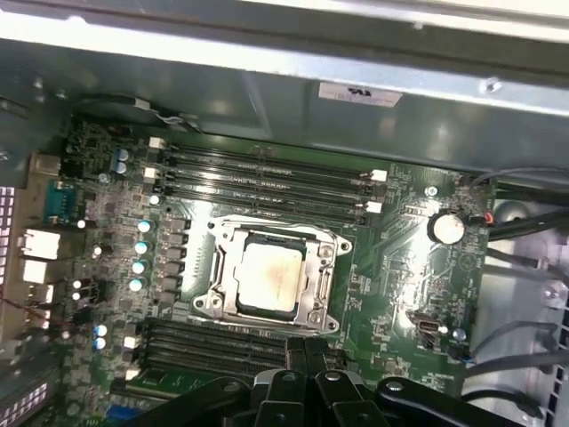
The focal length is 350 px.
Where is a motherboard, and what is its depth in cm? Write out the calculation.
Pixel: (228, 246)
Endpoints: (69, 272), (473, 323)
Size in pixels = √((473 - 69)² + (323 - 272)²) = 407 px
True size ≈ 29.0 cm
Distance from the camera = focal length · true size / size in pixels = 350 · 29.0 / 407 = 24.9 cm
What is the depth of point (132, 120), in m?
0.245
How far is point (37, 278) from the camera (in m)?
0.228
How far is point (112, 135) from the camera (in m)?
0.253
